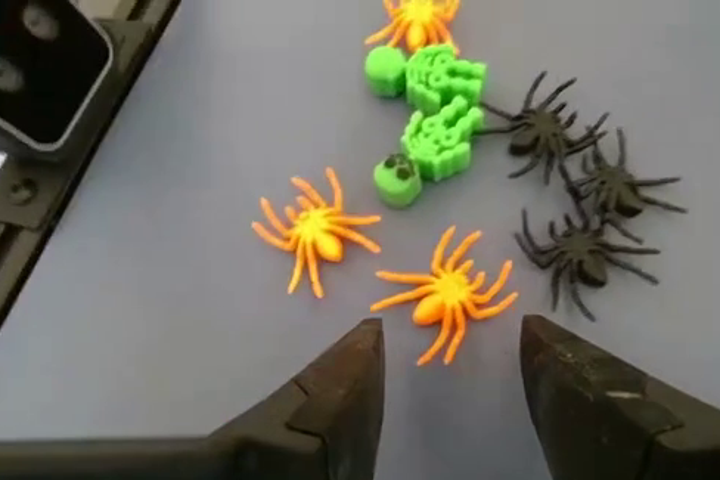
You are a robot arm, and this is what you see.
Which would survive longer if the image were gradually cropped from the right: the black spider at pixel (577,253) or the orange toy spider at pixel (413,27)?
The orange toy spider

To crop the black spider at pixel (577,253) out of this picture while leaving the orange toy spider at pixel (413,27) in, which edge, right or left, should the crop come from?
Right

